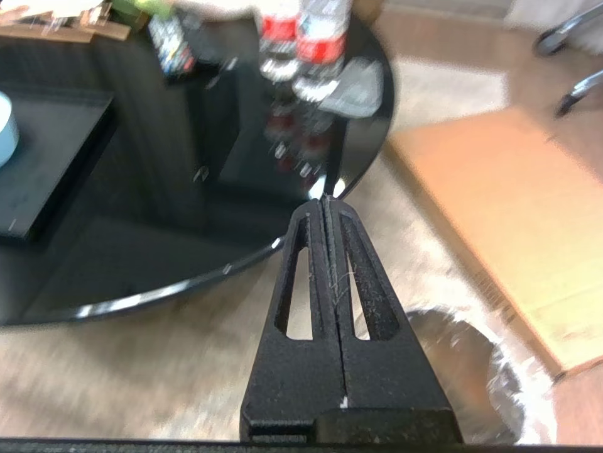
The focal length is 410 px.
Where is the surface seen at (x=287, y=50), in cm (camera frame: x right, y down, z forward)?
(-2.0, -26.0, 59.8)

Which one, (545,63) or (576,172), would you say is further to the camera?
(545,63)

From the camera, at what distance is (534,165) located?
112.6 centimetres

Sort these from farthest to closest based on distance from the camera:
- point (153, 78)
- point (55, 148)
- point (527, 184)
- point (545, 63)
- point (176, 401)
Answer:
point (545, 63) > point (527, 184) > point (176, 401) > point (153, 78) > point (55, 148)

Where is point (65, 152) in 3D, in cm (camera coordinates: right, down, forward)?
(-27.8, -8.7, 46.8)

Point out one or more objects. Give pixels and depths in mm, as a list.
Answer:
- trash bin (472, 371): 551 mm

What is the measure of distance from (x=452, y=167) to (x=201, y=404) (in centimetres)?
84.9

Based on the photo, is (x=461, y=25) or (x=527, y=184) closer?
(x=527, y=184)

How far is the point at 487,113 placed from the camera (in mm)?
1267

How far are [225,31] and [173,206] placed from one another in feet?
1.313

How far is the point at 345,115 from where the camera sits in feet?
1.872

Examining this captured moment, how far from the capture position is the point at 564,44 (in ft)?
5.873

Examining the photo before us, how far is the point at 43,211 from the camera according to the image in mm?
414

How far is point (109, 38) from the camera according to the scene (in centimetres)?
65.8

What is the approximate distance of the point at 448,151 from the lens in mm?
1145

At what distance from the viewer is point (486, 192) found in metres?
1.049

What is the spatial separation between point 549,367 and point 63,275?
88.8cm

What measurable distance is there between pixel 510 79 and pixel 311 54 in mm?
1359
